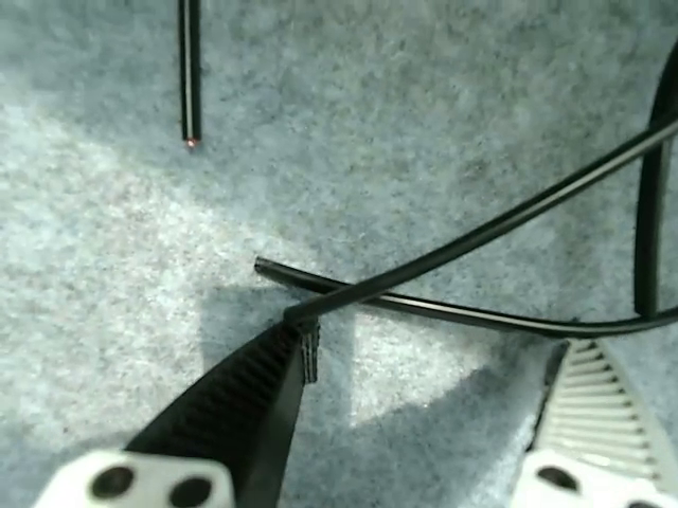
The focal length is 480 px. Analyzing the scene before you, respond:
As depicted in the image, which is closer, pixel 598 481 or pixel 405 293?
pixel 598 481

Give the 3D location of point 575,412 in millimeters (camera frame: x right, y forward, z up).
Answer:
(46, 93, -31)

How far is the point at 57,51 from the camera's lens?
0.108 metres

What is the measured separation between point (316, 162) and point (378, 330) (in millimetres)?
47

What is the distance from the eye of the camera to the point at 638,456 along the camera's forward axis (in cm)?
8.2

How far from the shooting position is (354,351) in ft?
0.416

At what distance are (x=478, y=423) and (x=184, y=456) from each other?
0.283ft

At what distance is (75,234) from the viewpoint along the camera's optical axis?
11.6cm

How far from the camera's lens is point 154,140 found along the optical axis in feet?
0.371

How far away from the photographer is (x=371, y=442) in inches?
5.27

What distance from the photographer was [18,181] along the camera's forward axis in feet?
0.366

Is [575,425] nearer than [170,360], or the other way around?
[575,425]

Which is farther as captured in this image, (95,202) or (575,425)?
(95,202)

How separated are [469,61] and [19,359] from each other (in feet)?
0.442

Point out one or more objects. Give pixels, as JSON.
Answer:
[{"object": "black cord", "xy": [480, 235]}]

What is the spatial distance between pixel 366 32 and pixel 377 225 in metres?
0.047

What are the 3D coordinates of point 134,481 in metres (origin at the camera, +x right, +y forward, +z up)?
(-0.031, 0.073, -0.034)

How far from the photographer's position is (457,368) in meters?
0.131
